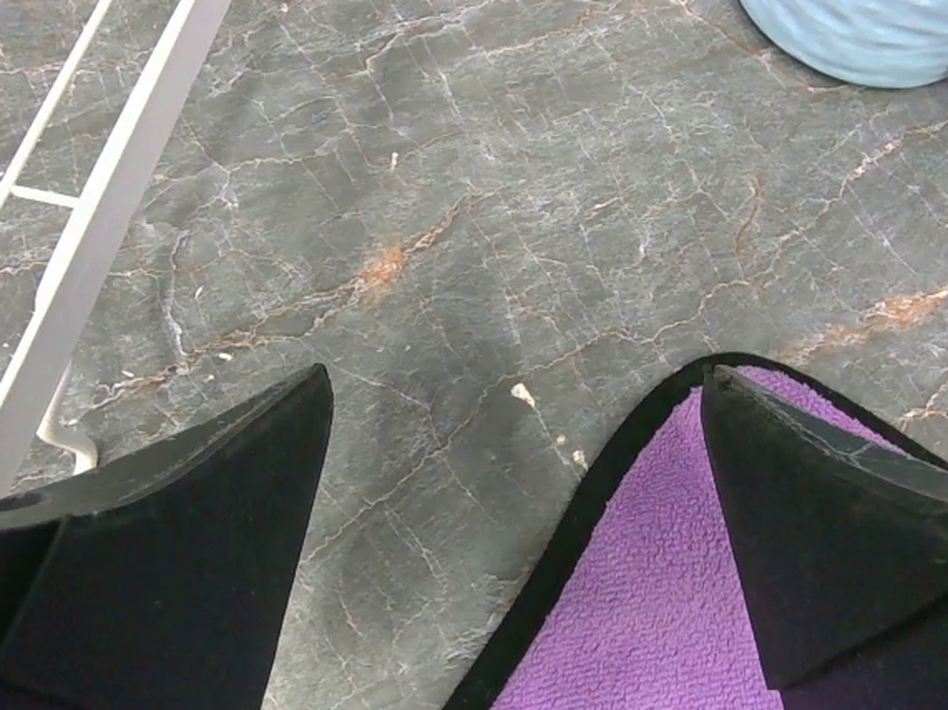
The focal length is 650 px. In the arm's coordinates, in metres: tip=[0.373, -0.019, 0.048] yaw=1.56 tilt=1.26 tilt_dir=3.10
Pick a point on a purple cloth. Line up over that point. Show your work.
Purple cloth: pixel (645, 631)
Where the gripper would land: (504, 420)
Error right in the picture: about 0.036 m
Error up in the picture: about -0.055 m
Picture right, in the arm's axes = (cos(yaw), sin(yaw)) = (cos(1.56), sin(1.56)) = (0.011, 1.000)
Picture up, in the arm's axes = (-sin(yaw), cos(yaw)) = (-1.000, 0.011)
Move = error right * picture right + error up * picture up = 0.036 * (0.011, 1.000) + (-0.055) * (-1.000, 0.011) = (0.055, 0.035) m
New position = tip + move = (0.373, -0.019) + (0.055, 0.035) = (0.428, 0.016) m
Length of the move = sqrt(0.055^2 + 0.035^2) = 0.065 m
Already lined up (within 0.02 m)? 0.065 >= 0.02, so no
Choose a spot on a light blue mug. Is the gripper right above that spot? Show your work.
Light blue mug: pixel (884, 0)
Where the gripper would land: (504, 420)
Error right in the picture: about 0.113 m
Error up in the picture: about 0.122 m
Picture right, in the arm's axes = (cos(yaw), sin(yaw)) = (cos(1.56), sin(1.56)) = (0.011, 1.000)
Picture up, in the arm's axes = (-sin(yaw), cos(yaw)) = (-1.000, 0.011)
Move = error right * picture right + error up * picture up = 0.113 * (0.011, 1.000) + 0.122 * (-1.000, 0.011) = (-0.121, 0.114) m
New position = tip + move = (0.373, -0.019) + (-0.121, 0.114) = (0.252, 0.095) m
Length of the move = sqrt((-0.121)^2 + 0.114^2) = 0.166 m
Lined up (within 0.02 m)? 0.166 >= 0.02, so no
